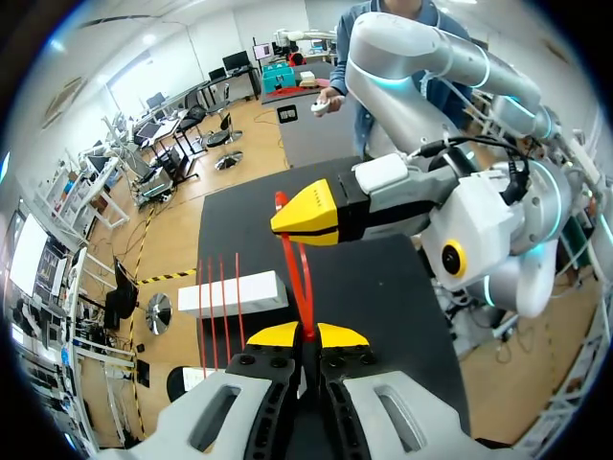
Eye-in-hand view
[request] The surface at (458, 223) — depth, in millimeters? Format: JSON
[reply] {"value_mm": 110}
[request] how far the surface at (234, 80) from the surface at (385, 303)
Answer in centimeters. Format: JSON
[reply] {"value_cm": 491.8}
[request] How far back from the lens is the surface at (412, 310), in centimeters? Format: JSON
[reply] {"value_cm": 46.1}
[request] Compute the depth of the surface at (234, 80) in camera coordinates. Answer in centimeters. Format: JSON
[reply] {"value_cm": 324.6}
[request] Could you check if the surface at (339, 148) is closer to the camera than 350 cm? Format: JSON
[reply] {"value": true}
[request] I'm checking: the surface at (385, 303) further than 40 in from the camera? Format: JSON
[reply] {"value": false}
